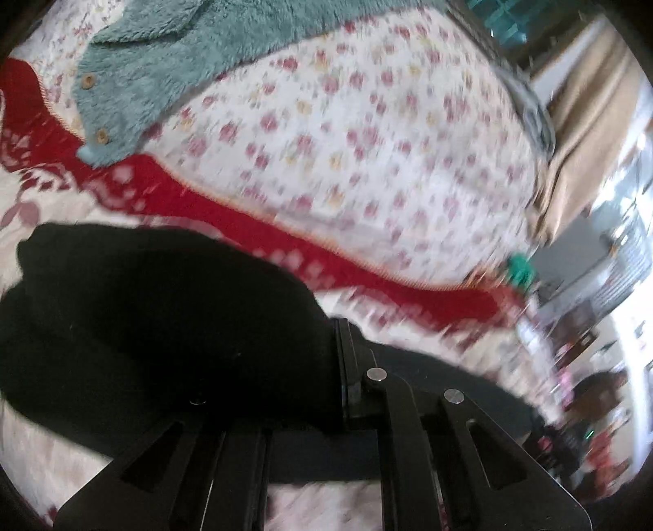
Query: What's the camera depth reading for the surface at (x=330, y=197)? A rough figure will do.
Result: 390 millimeters
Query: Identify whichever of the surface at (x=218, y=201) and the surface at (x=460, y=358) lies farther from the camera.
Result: the surface at (x=460, y=358)
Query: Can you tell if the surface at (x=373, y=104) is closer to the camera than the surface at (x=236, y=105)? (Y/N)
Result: N
